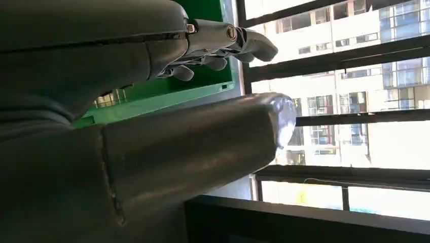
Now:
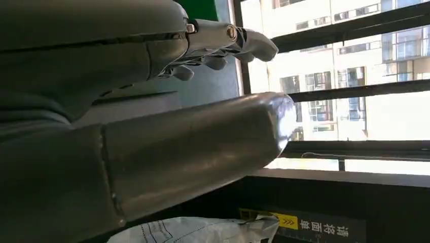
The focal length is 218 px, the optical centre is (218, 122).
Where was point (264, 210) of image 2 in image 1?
out of view
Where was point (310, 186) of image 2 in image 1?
[314, 225]
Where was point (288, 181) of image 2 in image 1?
[292, 218]
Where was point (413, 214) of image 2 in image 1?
out of view
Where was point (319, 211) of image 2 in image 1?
out of view
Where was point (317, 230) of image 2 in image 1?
out of view
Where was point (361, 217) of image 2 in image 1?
out of view
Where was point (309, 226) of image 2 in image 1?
out of view
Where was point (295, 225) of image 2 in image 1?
out of view
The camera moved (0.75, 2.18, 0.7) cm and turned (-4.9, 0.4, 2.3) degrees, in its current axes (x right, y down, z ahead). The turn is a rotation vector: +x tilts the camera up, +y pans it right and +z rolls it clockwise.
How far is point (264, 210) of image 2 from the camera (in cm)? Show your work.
Match in image 1: out of view, so can't triangulate
Depth by eye ≈ 33.5 cm
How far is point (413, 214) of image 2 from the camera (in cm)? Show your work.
Match in image 1: out of view, so can't triangulate
Depth by eye ≈ 24.7 cm
